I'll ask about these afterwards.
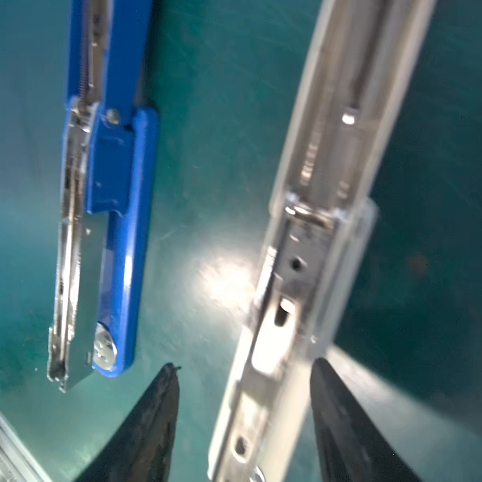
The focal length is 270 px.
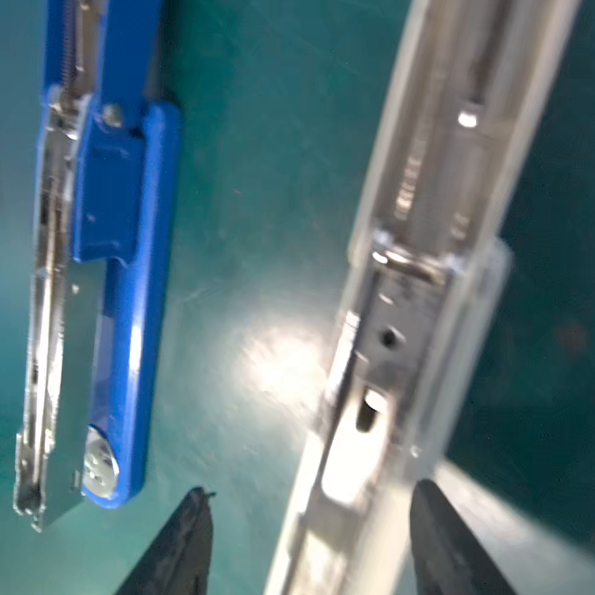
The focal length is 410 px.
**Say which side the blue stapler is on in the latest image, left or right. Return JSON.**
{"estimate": "left"}

